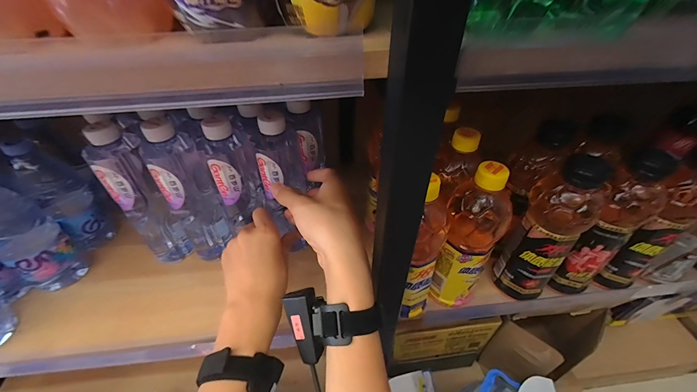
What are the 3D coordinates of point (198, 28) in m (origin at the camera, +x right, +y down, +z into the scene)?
(-0.090, -0.100, 0.184)

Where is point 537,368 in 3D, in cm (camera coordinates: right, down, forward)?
(34.1, 31.2, 55.6)

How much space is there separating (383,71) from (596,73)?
144 millimetres

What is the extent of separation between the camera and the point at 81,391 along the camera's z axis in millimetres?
613

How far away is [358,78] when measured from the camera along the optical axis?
0.190 m

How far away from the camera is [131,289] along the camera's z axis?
46.2 cm

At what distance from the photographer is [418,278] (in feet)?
1.182

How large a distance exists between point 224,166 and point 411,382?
40.9cm

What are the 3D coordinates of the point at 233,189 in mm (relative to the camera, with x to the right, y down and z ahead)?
(-148, -8, 396)

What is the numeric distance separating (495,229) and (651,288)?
0.322 m

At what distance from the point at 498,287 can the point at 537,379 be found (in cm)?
16.4

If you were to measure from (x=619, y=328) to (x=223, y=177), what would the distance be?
92.0 centimetres

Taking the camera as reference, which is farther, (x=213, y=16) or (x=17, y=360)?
(x=17, y=360)

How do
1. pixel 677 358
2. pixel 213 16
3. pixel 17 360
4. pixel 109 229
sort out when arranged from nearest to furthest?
pixel 213 16 < pixel 17 360 < pixel 109 229 < pixel 677 358

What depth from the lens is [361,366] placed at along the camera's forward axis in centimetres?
27.1

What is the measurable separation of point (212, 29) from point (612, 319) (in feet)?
3.173

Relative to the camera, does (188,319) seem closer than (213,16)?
No

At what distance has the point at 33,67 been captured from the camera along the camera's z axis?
0.190m

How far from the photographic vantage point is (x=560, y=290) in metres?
0.445

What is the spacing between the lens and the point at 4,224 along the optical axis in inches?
15.02

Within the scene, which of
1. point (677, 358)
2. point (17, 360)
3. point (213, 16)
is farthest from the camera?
point (677, 358)

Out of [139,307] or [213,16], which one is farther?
[139,307]

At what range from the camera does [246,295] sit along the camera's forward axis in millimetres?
340
